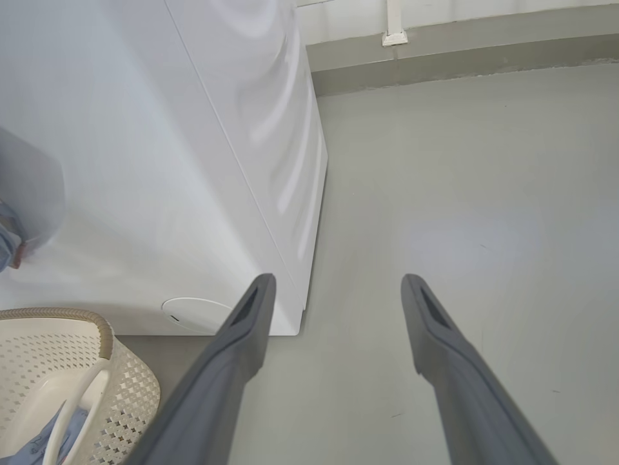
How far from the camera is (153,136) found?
200 millimetres

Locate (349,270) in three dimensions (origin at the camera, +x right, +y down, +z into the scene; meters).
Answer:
(0.064, 0.061, 0.492)

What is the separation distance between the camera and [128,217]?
26.7cm

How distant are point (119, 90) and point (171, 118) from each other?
3.0 centimetres

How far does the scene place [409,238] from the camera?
0.50 meters

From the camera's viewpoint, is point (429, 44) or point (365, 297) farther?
point (429, 44)

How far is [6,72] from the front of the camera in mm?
197

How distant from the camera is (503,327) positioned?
37.3 centimetres

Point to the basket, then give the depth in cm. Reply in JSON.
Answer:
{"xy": [129, 382], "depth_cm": 36.3}

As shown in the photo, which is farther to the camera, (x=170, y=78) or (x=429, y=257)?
(x=429, y=257)

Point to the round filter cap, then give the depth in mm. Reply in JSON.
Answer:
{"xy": [195, 315], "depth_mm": 406}

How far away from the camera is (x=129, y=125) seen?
0.20 metres

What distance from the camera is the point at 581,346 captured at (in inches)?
13.12

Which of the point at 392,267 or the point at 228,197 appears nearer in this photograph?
the point at 228,197

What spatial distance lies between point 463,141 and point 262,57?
470 mm

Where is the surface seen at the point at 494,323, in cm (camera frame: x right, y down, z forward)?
(23.4, 11.5, 37.9)

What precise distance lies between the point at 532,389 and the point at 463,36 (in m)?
0.85

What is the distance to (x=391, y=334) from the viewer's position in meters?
0.41

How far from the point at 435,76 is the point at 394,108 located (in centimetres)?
14.9
